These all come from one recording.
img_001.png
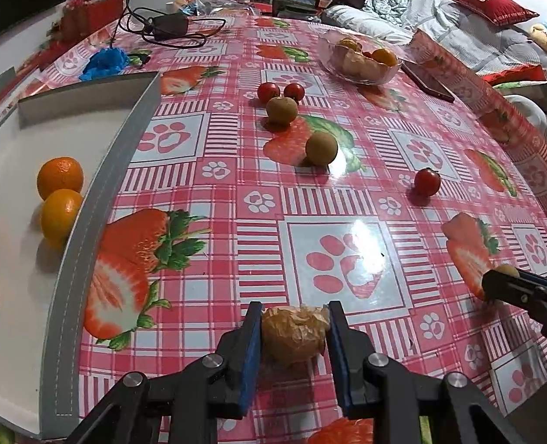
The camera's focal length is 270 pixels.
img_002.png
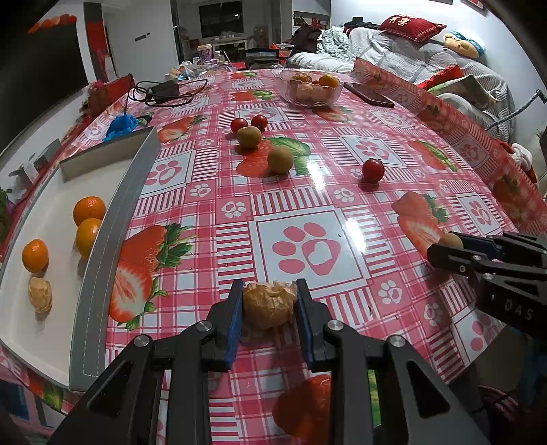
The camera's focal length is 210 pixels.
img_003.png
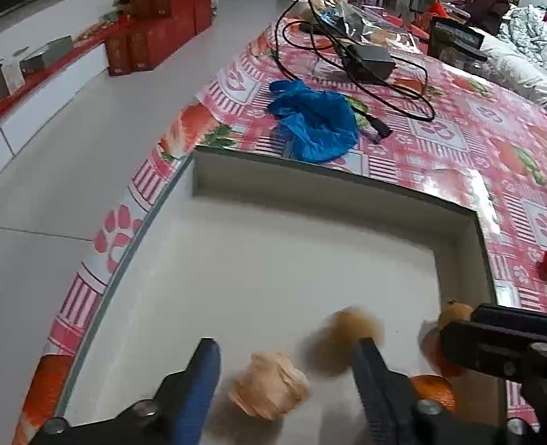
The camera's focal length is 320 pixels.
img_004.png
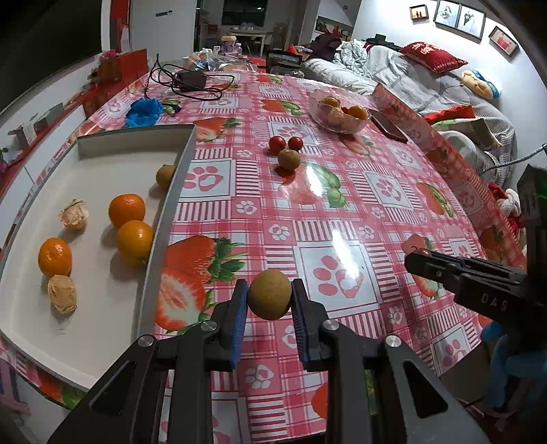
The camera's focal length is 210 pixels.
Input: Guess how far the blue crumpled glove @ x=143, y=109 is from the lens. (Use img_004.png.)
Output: ~11.2 inches.
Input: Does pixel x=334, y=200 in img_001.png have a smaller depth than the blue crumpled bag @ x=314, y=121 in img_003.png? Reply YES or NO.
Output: YES.
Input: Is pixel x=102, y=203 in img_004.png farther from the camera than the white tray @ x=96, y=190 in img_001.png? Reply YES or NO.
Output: YES.
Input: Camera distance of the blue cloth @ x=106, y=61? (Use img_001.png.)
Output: ~10.8 inches.
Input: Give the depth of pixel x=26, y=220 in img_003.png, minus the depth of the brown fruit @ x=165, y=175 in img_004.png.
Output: 29.2 inches.
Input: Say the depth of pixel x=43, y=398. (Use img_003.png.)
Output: ~4.2 inches.
